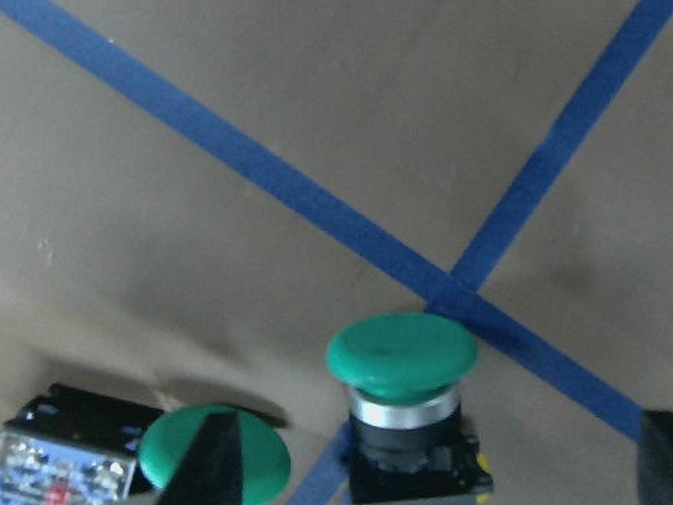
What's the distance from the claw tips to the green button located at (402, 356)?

1.8 cm

